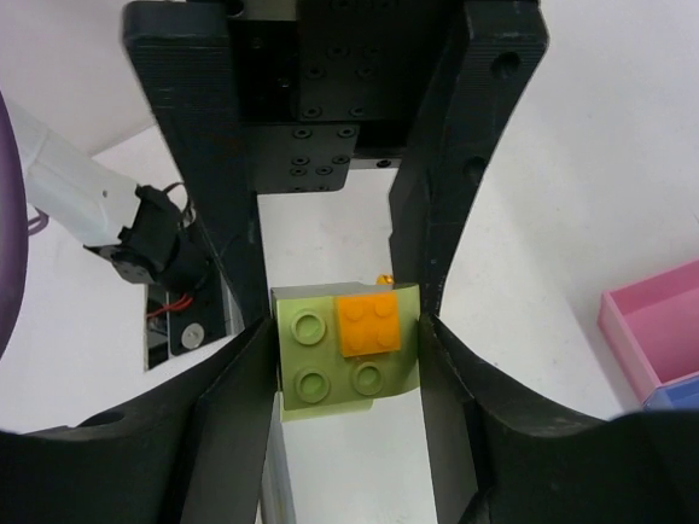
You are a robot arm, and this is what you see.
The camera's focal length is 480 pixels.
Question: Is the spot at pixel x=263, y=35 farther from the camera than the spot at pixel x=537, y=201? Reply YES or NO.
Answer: NO

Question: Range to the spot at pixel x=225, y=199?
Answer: 13.4 cm

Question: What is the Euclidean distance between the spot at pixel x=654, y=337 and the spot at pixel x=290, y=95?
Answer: 36.5 cm

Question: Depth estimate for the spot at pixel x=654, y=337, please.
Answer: 37.3 cm

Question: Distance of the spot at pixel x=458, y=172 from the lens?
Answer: 14.2 cm

